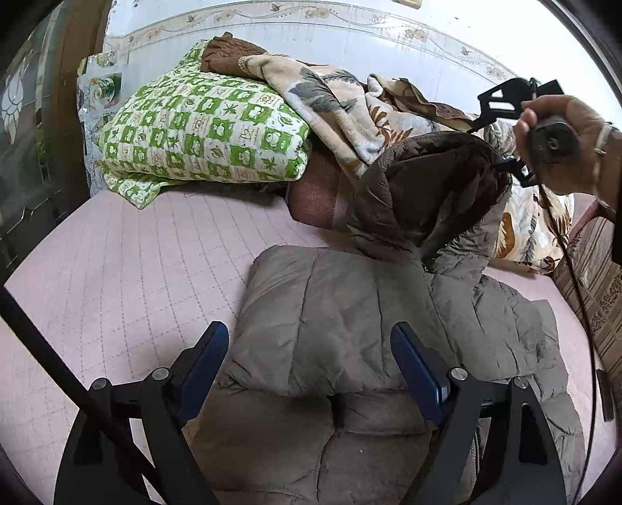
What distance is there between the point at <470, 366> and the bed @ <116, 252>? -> 492 millimetres
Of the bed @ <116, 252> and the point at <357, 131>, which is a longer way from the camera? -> the point at <357, 131>
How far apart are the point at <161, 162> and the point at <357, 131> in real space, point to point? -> 367 millimetres
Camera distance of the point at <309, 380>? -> 163 millimetres
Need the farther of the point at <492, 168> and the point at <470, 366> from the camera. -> the point at <492, 168>
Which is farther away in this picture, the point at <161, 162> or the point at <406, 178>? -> the point at <161, 162>
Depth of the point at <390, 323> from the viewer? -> 199 millimetres
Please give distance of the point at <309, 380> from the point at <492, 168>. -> 361 millimetres
